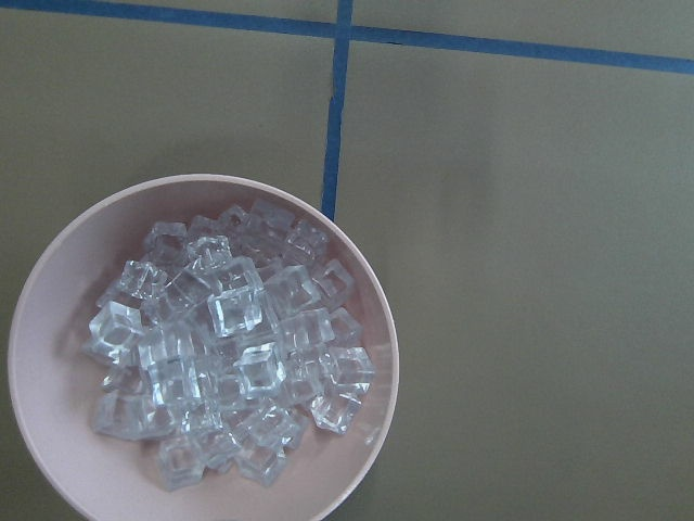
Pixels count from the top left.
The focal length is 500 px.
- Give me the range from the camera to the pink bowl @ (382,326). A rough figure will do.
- around 27 cm
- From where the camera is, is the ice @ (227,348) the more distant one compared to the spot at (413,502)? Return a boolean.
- false
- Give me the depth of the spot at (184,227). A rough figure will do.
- around 31 cm
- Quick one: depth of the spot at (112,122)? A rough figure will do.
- around 34 cm
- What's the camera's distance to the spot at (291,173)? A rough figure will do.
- around 35 cm
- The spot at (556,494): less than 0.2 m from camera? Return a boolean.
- false
